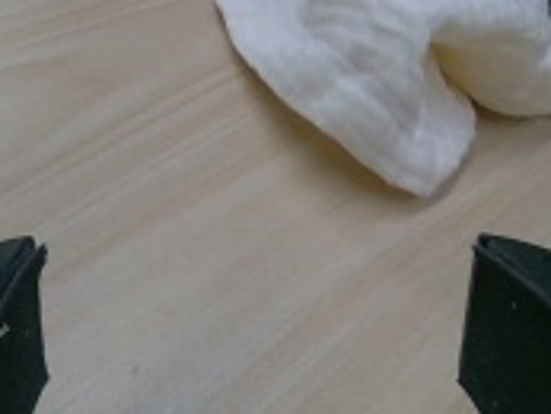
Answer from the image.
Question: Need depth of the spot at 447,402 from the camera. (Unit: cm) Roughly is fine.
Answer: 17

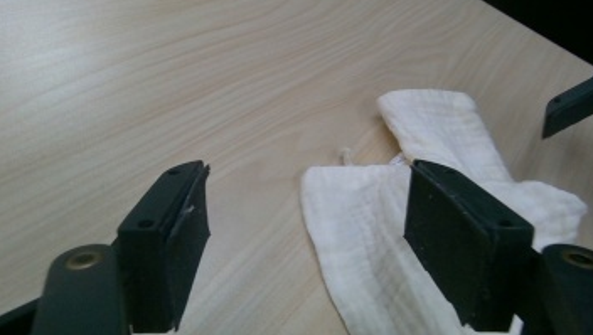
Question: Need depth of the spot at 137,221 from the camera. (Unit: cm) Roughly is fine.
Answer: 7

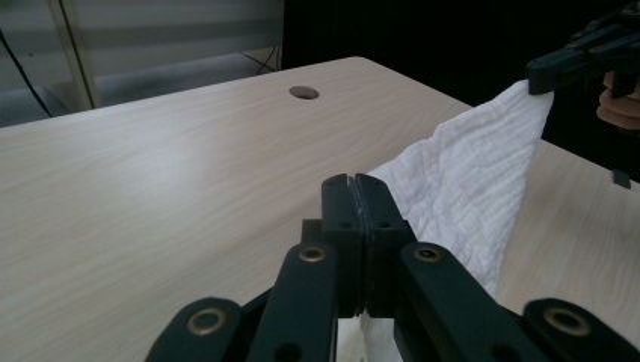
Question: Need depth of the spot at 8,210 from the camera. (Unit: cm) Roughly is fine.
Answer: 27

